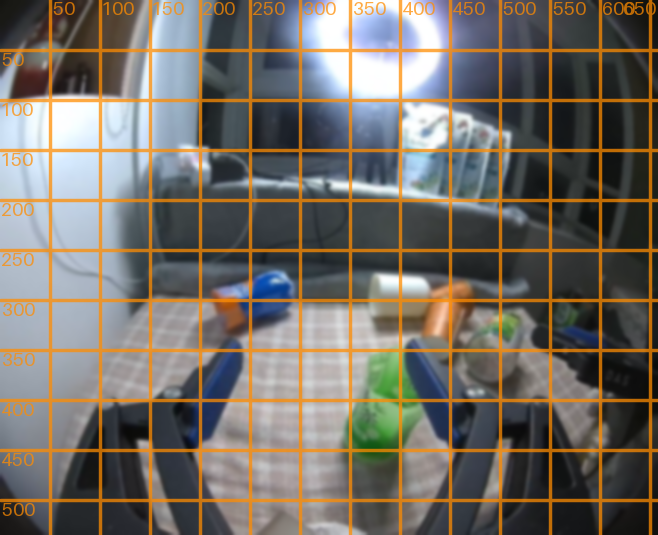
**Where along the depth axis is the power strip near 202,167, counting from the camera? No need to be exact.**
38 centimetres

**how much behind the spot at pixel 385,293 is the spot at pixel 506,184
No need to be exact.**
78 centimetres

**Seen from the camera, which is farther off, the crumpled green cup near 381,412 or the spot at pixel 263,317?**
The spot at pixel 263,317

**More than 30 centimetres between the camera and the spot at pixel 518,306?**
Yes

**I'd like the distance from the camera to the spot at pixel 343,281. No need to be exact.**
45 centimetres

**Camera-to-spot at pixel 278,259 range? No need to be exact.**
48 centimetres

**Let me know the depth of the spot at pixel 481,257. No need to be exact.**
49 centimetres

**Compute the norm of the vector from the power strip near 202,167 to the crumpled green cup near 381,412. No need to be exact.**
44 centimetres

